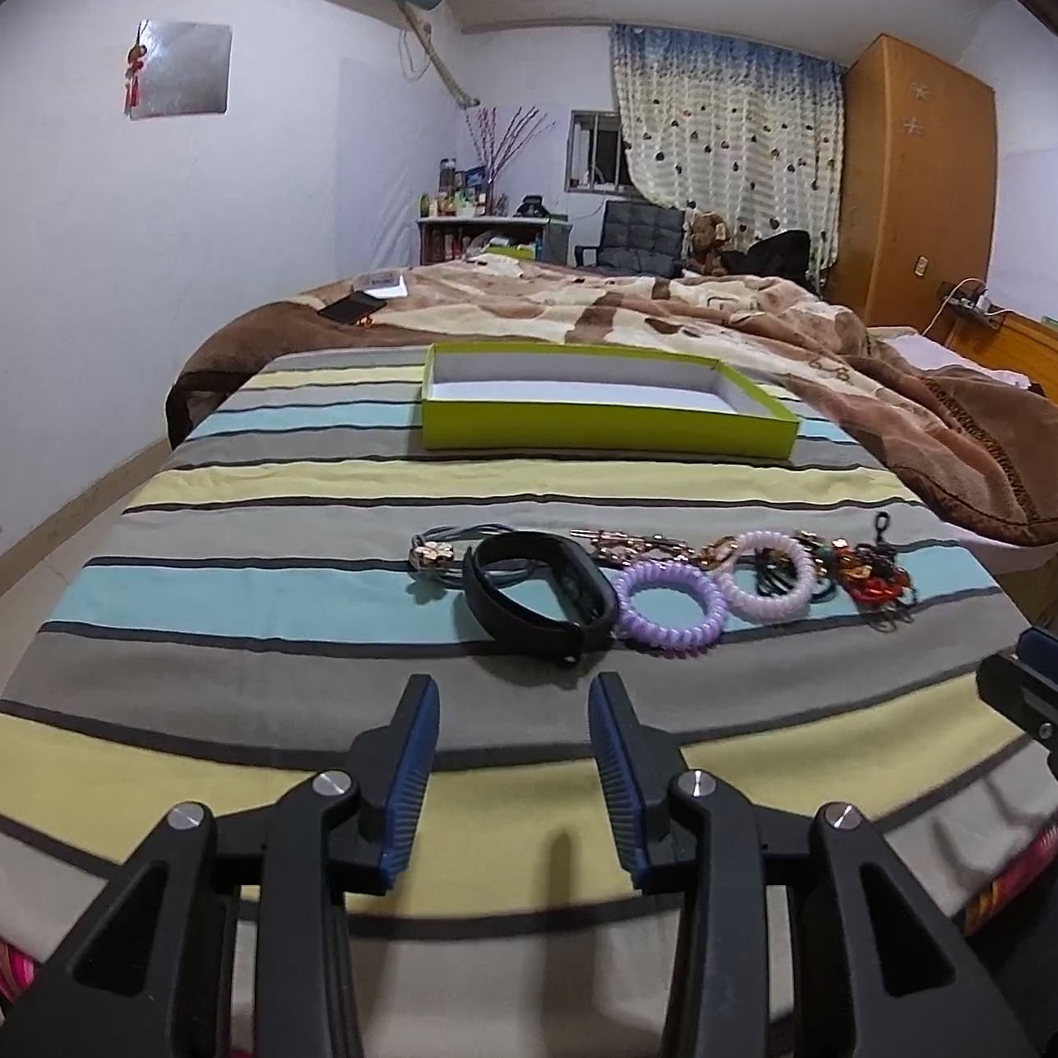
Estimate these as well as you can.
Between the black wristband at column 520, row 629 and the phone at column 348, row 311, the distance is 36 in.
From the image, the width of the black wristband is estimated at 2 in.
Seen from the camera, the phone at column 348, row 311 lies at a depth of 34 in.
